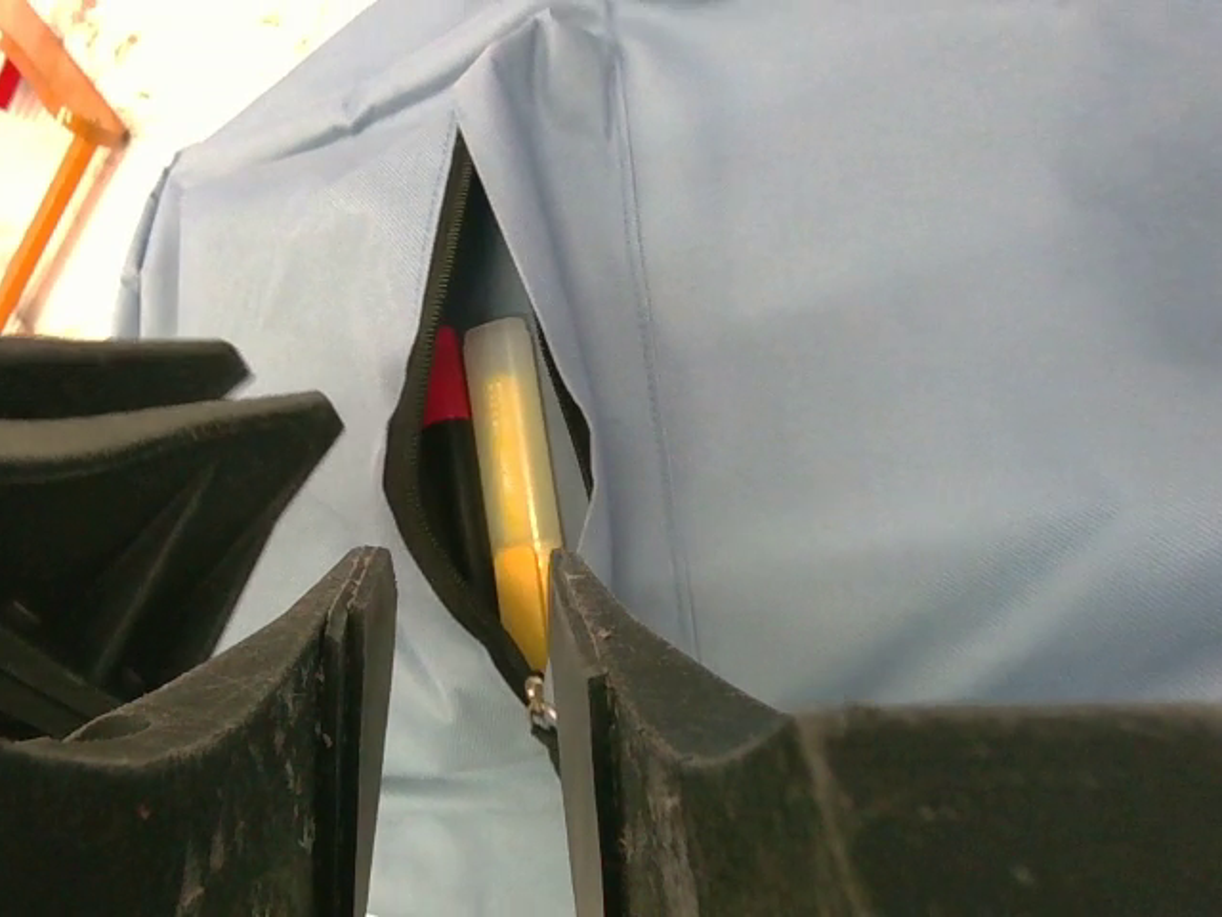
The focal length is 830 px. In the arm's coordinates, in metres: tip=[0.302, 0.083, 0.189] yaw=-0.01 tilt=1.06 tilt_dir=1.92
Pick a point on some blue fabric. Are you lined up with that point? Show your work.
Blue fabric: pixel (900, 262)
Going straight down, the gripper lands at: (689, 551)
Gap right in the image ≈ 0.060 m
Gap up in the image ≈ 0.080 m
Image right, in the arm's axes = (cos(yaw), sin(yaw)) = (cos(-0.01), sin(-0.01)) = (1.000, -0.010)
Image up, in the arm's axes = (-sin(yaw), cos(yaw)) = (0.010, 1.000)
Move = gap right * image right + gap up * image up = 0.060 * (1.000, -0.010) + 0.080 * (0.010, 1.000) = (0.061, 0.079) m
New position = tip + move = (0.302, 0.083) + (0.061, 0.079) = (0.363, 0.162) m
Length of the move = sqrt(0.061^2 + 0.079^2) = 0.100 m
Lined up (within 0.02 m)? 0.100 >= 0.02, so no
